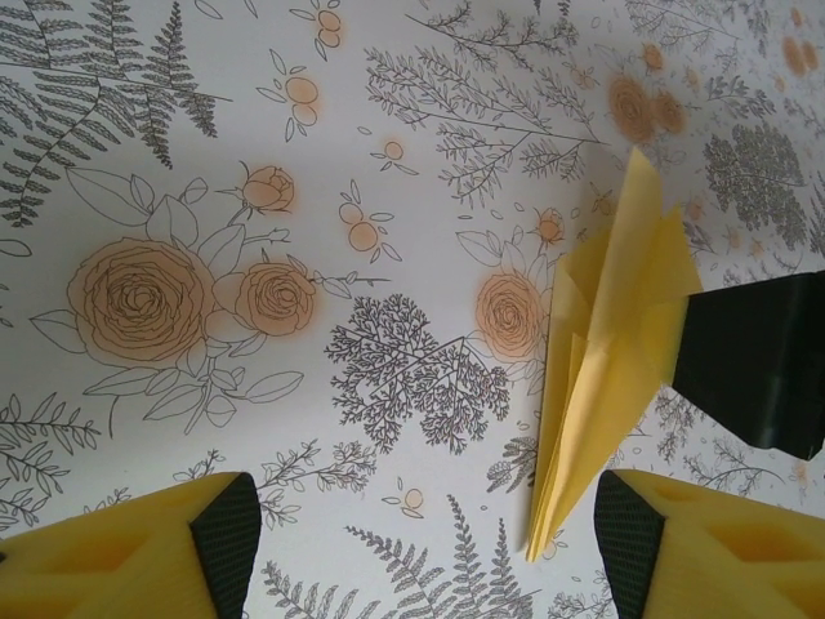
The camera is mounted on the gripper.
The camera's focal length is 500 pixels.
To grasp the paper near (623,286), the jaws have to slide right.
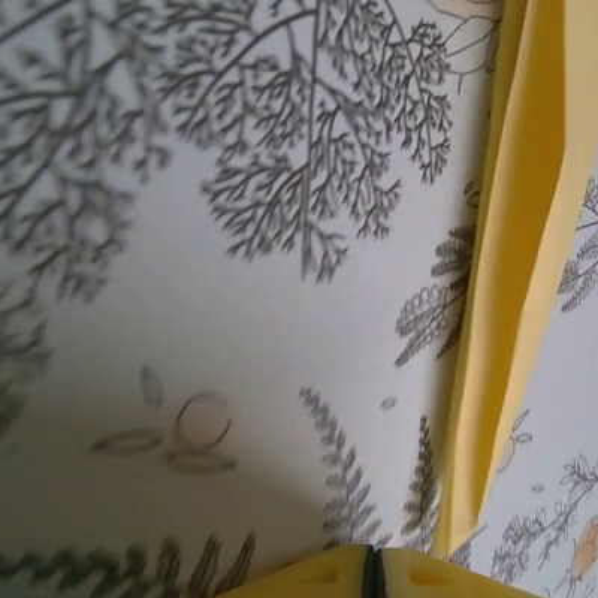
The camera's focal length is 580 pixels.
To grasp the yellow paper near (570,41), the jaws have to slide right.
